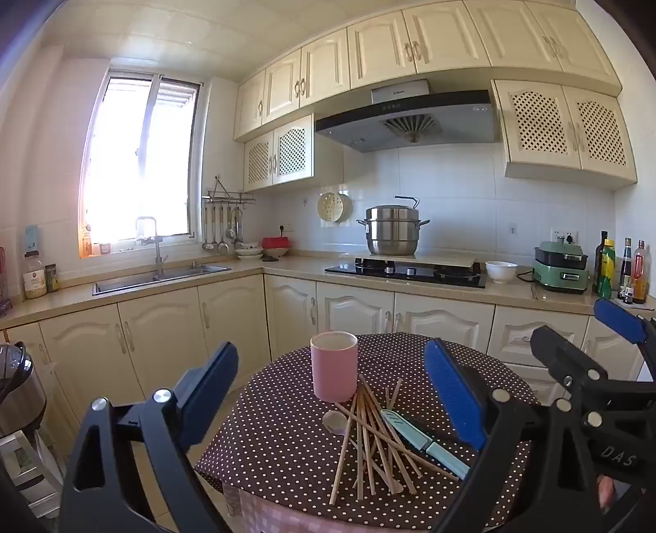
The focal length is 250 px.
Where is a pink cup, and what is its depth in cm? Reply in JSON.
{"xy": [326, 383], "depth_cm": 40.9}
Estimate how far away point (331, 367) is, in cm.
40.0
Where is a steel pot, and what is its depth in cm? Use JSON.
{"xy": [392, 226], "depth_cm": 119.6}
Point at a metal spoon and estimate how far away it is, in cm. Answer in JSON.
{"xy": [222, 247], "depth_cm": 180.5}
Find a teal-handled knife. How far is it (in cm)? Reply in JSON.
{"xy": [413, 436], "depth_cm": 29.6}
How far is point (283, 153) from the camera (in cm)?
161.7
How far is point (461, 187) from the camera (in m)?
1.254
